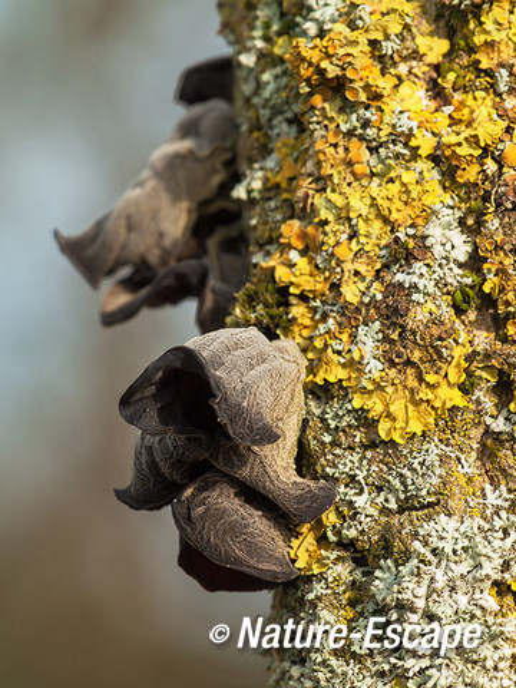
Q1. I'm curious how long the orange-yellow lichen patch at pixel column 314, row 545 is.
A1. 1.3 centimetres

Q2. What's the distance between the ear-shaped mushroom at pixel column 235, row 410 and the dark brown fungus at pixel column 224, row 453?
A2. 1.6 centimetres

Q3. The orange-yellow lichen patch at pixel column 314, row 545 width?
A3. 0.9 centimetres

Q4. How far off is the orange-yellow lichen patch at pixel column 314, row 545 from whoever took this picture?
A4. 23.0 centimetres

Q5. How long would the dark brown fungus at pixel column 224, row 453 be if I held it up to a ruler?
A5. 4.5 centimetres

